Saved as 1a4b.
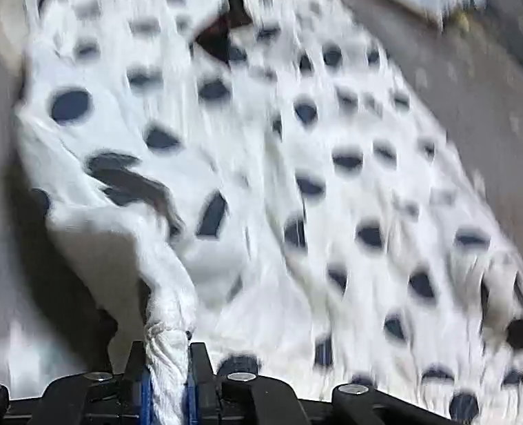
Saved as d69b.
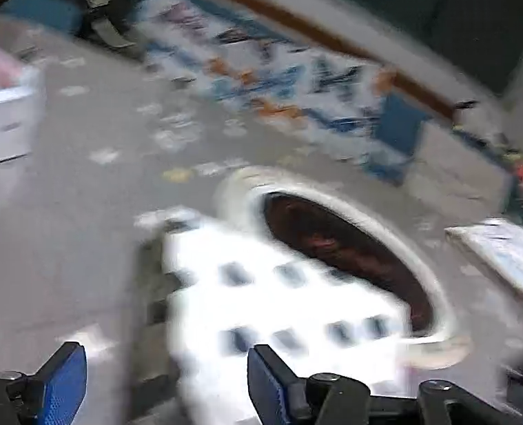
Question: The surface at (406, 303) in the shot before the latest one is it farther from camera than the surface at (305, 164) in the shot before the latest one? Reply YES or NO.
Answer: NO

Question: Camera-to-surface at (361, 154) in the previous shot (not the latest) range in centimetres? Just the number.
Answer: 31.9

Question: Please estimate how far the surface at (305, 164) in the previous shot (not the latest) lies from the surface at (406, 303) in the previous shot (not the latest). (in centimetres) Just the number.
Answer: 9.3

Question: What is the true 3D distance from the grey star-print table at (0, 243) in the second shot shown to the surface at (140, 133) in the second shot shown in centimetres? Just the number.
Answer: 28.6

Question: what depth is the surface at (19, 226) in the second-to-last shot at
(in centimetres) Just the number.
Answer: 21.3

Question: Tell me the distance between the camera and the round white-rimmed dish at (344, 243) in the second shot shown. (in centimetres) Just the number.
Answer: 58.9

